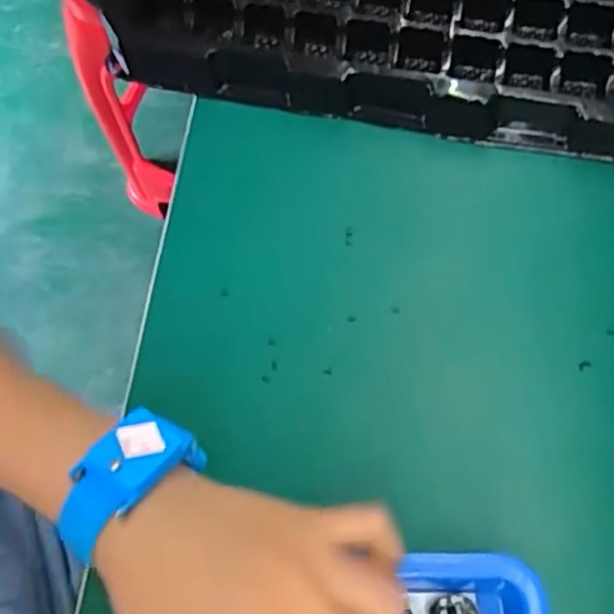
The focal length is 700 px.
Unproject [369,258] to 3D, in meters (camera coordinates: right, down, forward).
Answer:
(0.035, -0.027, 0.391)

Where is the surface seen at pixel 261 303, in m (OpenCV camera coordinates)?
(-0.024, -0.002, 0.393)

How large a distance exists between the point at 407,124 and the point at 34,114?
1.017m

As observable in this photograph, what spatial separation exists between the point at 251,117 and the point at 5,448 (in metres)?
0.235

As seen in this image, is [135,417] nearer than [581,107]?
Yes

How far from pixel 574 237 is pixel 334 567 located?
22.0 centimetres

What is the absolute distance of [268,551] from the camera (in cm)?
27.3

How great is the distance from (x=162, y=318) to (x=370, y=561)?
0.179 m

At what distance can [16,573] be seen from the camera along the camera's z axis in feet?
1.404

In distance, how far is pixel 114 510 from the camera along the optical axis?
275mm

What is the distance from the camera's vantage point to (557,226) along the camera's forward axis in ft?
1.246

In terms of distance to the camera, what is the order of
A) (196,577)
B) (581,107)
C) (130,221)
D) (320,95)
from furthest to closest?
(130,221), (320,95), (581,107), (196,577)

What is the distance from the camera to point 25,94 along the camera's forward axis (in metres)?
1.275

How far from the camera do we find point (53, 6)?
52.96 inches

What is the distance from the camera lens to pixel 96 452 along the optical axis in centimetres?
28.0

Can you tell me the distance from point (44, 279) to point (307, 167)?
0.895 metres

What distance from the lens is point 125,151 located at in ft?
3.451

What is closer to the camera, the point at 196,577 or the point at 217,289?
the point at 196,577

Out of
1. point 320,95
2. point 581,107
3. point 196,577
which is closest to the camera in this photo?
point 196,577

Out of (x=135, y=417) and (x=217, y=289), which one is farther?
(x=217, y=289)

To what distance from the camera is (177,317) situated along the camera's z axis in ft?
1.286

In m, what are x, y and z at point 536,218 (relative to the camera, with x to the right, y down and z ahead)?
(0.130, -0.050, 0.383)

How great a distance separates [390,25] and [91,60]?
58.2 cm
